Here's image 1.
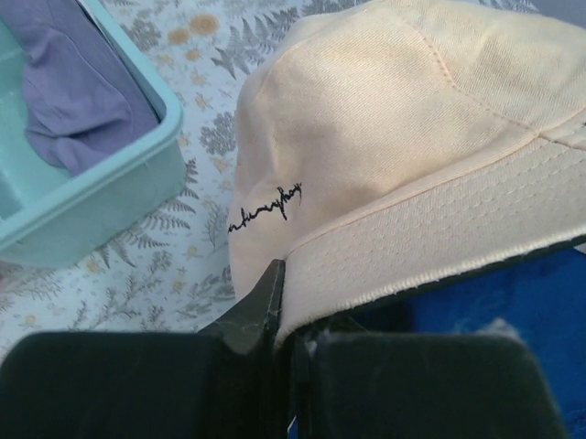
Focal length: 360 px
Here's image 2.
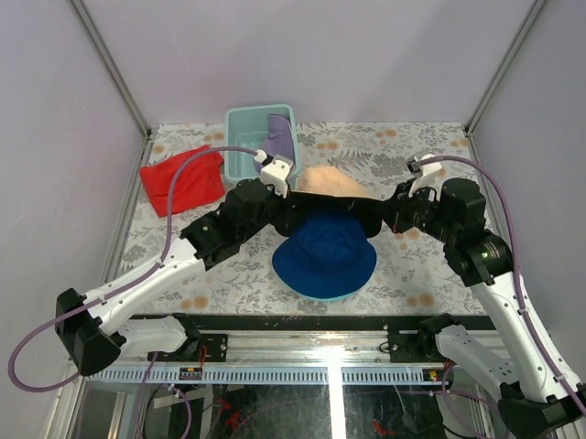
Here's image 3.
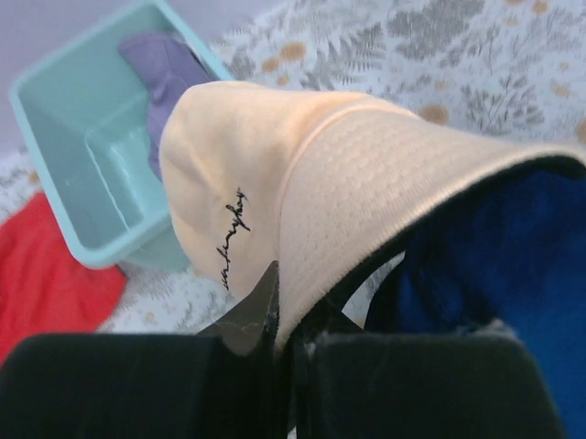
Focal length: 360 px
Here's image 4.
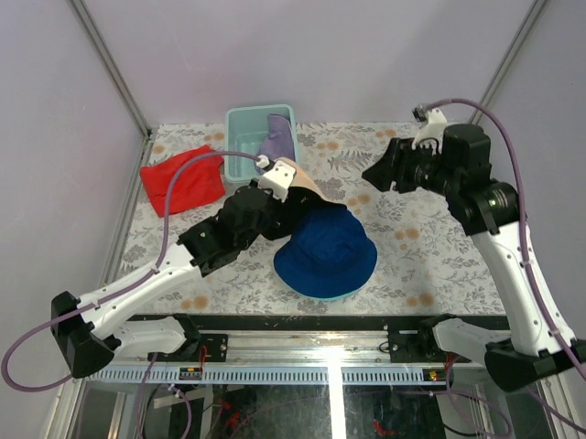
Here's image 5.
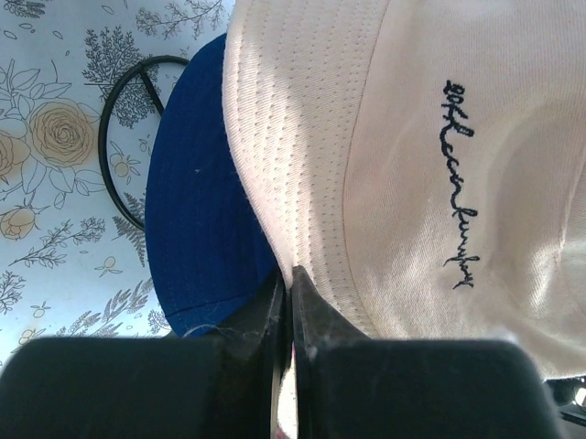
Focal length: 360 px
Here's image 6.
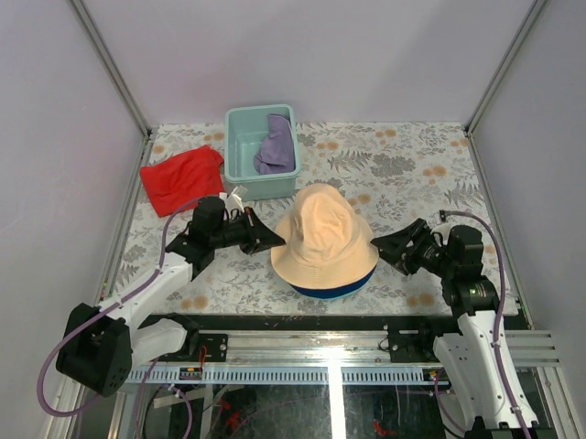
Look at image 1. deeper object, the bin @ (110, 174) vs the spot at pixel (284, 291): bin @ (110, 174)
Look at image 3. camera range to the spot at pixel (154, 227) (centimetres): 31.0
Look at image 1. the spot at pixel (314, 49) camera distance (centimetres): 12.9
